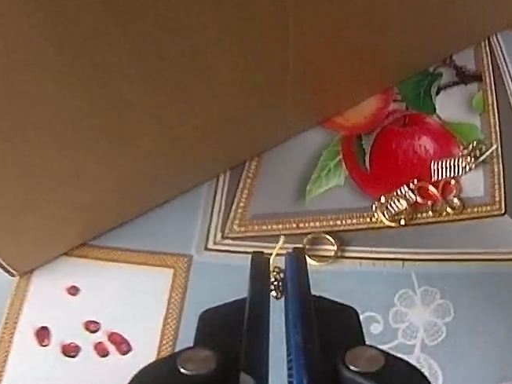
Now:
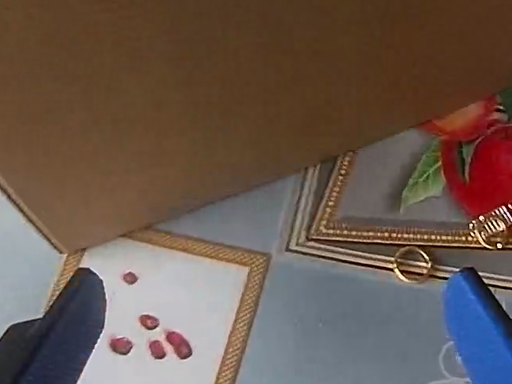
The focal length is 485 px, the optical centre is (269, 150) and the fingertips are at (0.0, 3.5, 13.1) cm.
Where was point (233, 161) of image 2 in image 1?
[154, 176]
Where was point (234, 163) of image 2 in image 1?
[155, 178]
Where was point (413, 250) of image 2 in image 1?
[320, 236]
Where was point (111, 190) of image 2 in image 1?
[51, 215]
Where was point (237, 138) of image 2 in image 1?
[156, 156]
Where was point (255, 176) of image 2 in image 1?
[174, 187]
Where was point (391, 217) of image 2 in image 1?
[298, 209]
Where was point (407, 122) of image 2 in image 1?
[309, 122]
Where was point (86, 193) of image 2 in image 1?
[31, 221]
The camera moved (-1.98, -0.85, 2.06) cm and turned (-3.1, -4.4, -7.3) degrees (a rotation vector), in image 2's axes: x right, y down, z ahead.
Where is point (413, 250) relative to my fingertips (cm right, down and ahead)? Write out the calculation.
In image 1: (320, 236)
Lens distortion: too large to triangulate
Depth ≈ 15.8 cm
Right of the camera ≈ 4.9 cm
Down from the camera ≈ 3.4 cm
Offset = (right, down, depth) − fingertips = (4.9, 3.4, 15.8) − (0.0, 3.5, 13.1) = (4.9, -0.1, 2.7) cm
Between the fingers? no
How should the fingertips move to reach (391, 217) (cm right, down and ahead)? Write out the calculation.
In image 1: (298, 209)
Lens distortion: small
With the camera's turn undone = (298, 209) rotated by (3.1, 4.4, 7.3) degrees = (329, 188)
Disparity in x = 329 − 391 = -62 px
Pixels from centre = 329 − 269 = 60 px
Depth = (focal length × move right − pixels from centre × move ahead) / disparity = (485 × (-1.98) − 60 × 2.06) / (-62) = (-960.3 − 123.6) / (-62) = -1083.9 / (-62) = 17.5 cm
Right of the camera ≈ 4.5 cm
Down from the camera ≈ 2.5 cm
Offset = (right, down, depth) − fingertips = (4.5, 2.5, 17.5) − (0.0, 3.5, 13.1) = (4.5, -1.0, 4.4) cm
Between the fingers? no
